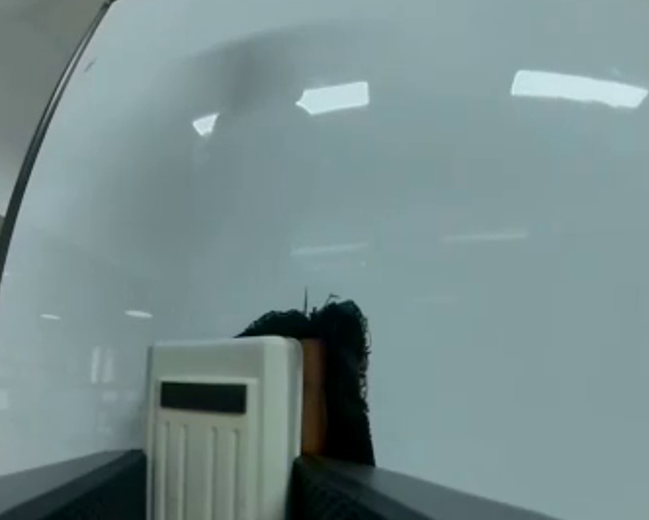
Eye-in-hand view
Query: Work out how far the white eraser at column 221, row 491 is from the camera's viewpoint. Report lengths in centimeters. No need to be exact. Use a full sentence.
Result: The white eraser at column 221, row 491 sits 6cm from the camera.
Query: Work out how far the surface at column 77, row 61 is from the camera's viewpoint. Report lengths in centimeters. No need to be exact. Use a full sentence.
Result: The surface at column 77, row 61 sits 24cm from the camera.
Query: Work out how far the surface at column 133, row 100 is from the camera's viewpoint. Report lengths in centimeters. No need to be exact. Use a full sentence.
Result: The surface at column 133, row 100 sits 19cm from the camera.
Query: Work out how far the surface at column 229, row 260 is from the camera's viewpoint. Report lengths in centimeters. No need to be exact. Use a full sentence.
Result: The surface at column 229, row 260 sits 13cm from the camera.
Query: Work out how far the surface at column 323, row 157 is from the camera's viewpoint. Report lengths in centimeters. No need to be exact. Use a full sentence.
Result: The surface at column 323, row 157 sits 15cm from the camera.
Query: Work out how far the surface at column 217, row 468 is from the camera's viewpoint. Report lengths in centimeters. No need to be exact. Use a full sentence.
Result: The surface at column 217, row 468 sits 7cm from the camera.
